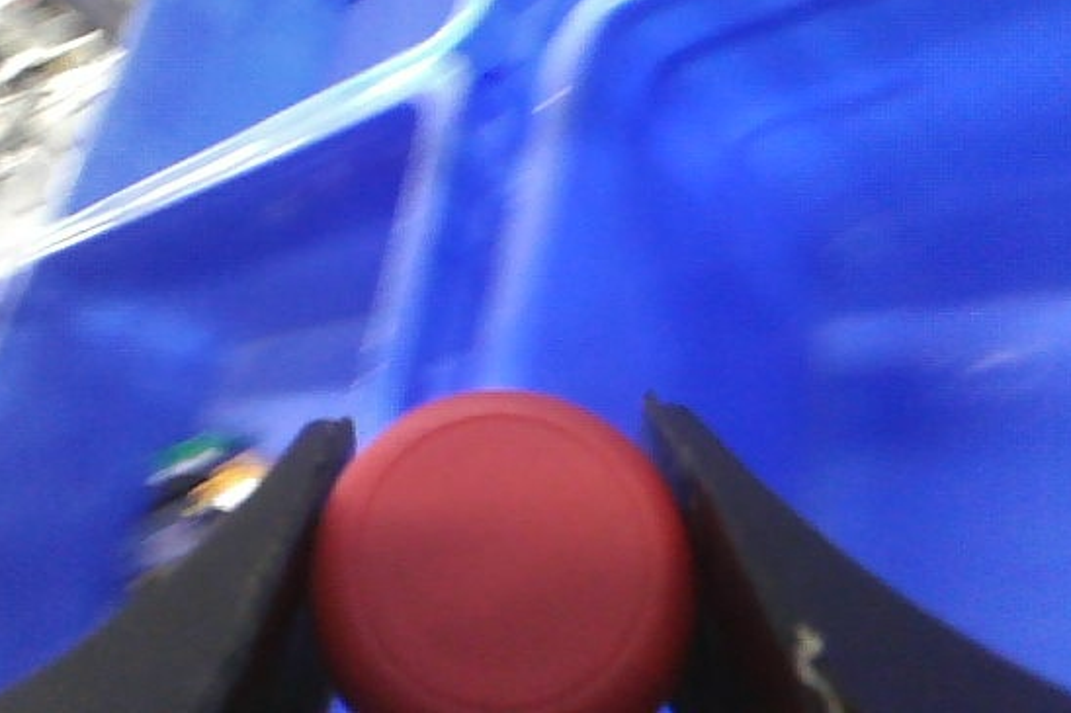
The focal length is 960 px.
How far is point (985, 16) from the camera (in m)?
0.276
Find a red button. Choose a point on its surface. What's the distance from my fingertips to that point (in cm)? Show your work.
Where the fingertips would meet: pixel (503, 486), depth ≈ 11.7 cm
Red button: pixel (505, 561), depth ≈ 8.6 cm
Ahead = object depth - fingertip depth = 8.6 - 11.7 = -3.1 cm
Right of the fingertips ≈ -0.1 cm
Down from the fingertips ≈ -0.2 cm
Straight-line distance = sqrt(ahead^2 + right^2 + down^2) = sqrt((-3.1)^2 + (-0.1)^2 + (-0.2)^2) = 3.1 cm
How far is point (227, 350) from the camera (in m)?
0.707
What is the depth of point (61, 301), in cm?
64.6
